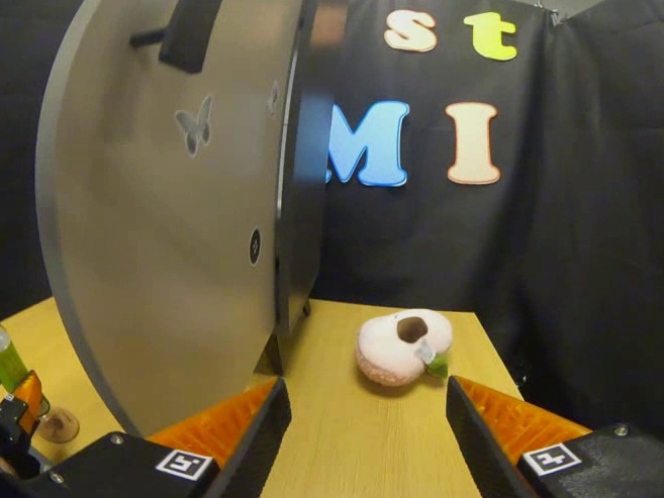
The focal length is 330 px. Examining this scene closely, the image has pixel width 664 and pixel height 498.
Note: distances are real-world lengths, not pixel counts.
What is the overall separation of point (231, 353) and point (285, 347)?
0.307 meters

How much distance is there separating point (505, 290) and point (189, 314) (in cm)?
91.3

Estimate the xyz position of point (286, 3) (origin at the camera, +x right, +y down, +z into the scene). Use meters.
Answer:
(-0.064, -0.320, 0.270)

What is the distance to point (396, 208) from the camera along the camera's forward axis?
89.5 centimetres

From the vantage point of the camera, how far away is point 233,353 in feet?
1.004

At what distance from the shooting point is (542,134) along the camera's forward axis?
778 millimetres

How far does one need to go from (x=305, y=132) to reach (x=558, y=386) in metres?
0.925

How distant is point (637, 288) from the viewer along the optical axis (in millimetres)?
476

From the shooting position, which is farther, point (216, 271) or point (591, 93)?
point (591, 93)

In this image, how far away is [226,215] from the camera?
0.268m

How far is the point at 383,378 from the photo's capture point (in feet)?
1.569

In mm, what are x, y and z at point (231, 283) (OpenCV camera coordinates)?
(-94, 37, 293)

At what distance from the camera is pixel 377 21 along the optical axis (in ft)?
2.778

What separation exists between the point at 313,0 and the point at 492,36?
34.19 inches

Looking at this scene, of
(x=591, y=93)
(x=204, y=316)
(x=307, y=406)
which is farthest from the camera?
(x=591, y=93)

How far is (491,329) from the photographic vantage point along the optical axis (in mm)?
898

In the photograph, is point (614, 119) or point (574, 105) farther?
point (574, 105)
